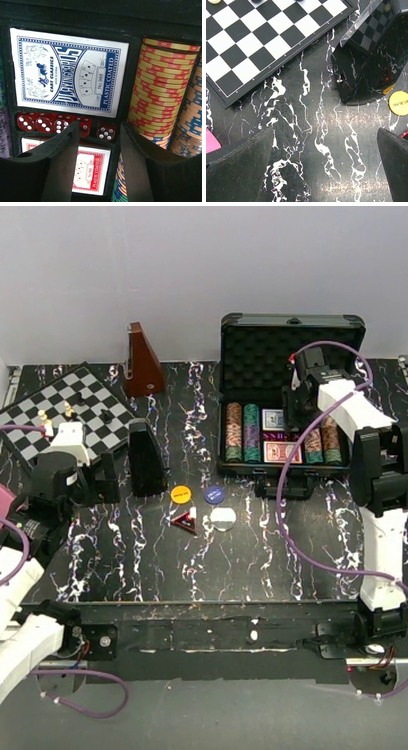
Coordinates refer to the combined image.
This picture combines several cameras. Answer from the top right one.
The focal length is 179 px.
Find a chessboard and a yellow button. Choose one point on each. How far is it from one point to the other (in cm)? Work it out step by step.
Chessboard: pixel (253, 41), depth ≈ 32.4 cm
Yellow button: pixel (401, 102), depth ≈ 34.6 cm
Gap in the image plane ≈ 30.0 cm
Depth gap = 34.6 − 32.4 = 2.2 cm
Straight-line distance = √(gap in the image plane² + depth gap²) = √(30.0² + 2.2²) = 30.1 cm
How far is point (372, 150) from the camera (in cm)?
32.9
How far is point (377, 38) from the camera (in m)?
0.19
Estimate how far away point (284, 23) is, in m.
0.34
